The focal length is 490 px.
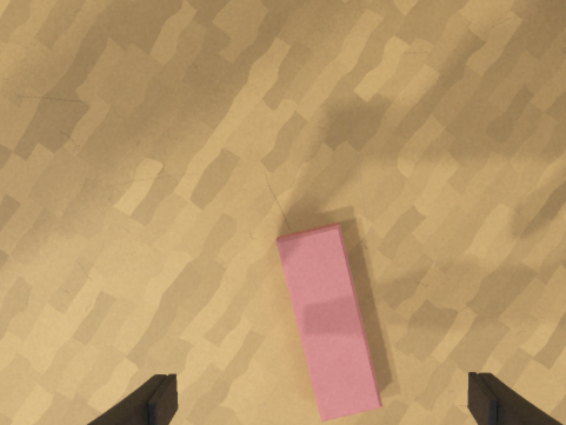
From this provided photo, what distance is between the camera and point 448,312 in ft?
0.707

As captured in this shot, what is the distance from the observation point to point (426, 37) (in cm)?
20.9

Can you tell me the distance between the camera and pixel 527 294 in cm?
21.3

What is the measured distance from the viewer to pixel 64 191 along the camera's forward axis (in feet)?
0.723

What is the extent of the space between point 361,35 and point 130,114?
4.08 inches

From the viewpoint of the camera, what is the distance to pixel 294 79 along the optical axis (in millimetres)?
213

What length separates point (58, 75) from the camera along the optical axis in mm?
218

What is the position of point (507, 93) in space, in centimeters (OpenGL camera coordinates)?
(9.7, 5.1, -20.8)

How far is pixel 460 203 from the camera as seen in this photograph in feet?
0.696

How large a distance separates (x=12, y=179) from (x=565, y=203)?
24.1 centimetres

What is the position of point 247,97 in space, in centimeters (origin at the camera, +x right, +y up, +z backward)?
(-1.4, 4.9, -21.4)

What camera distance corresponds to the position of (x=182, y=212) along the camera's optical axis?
0.717ft
